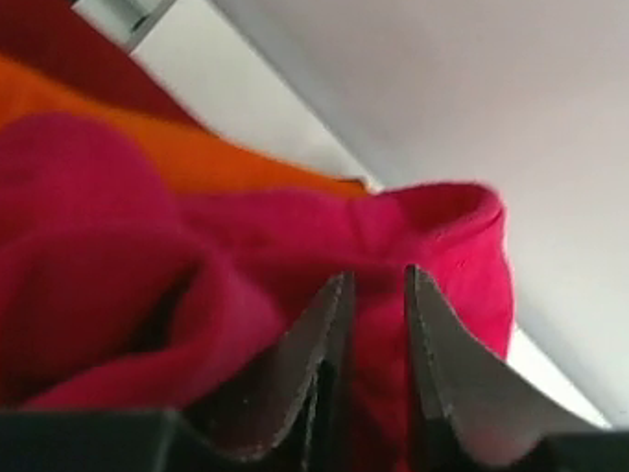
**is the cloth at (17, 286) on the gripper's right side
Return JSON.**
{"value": false}

